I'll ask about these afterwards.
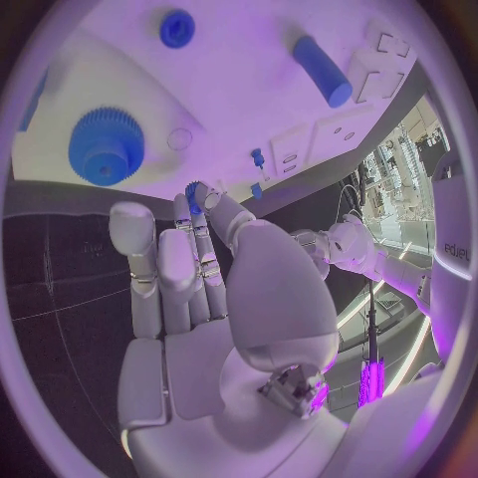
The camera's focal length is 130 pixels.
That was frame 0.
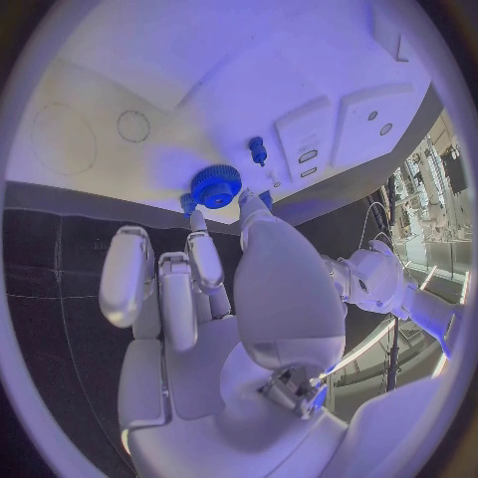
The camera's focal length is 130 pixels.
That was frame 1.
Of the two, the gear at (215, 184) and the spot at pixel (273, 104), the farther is the gear at (215, 184).
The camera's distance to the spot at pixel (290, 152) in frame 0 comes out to 7 inches.
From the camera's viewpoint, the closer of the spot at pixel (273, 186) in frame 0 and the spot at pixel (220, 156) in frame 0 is the spot at pixel (220, 156) in frame 0.
